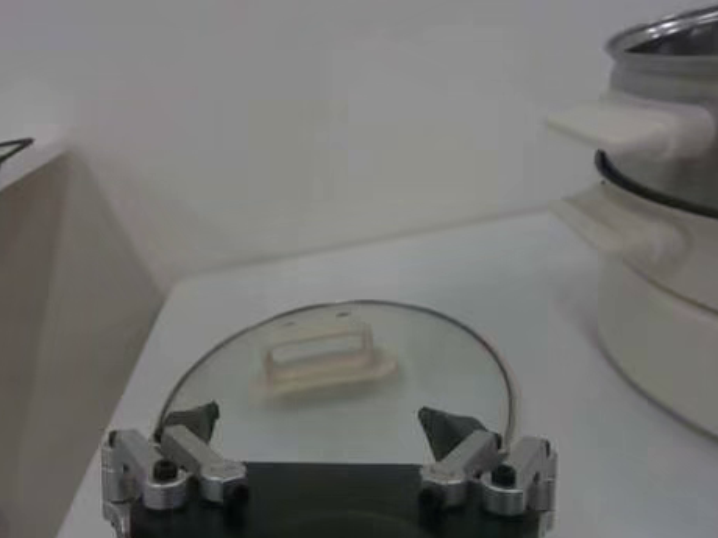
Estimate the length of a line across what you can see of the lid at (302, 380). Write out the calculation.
True size ≈ 27.8 cm
Edge pixels: (182, 379), (511, 384)
Apparent size = sqrt((511 - 182)^2 + (384 - 379)^2) = 329 px
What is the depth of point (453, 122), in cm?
58.3
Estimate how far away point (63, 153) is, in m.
0.588
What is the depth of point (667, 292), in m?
0.298
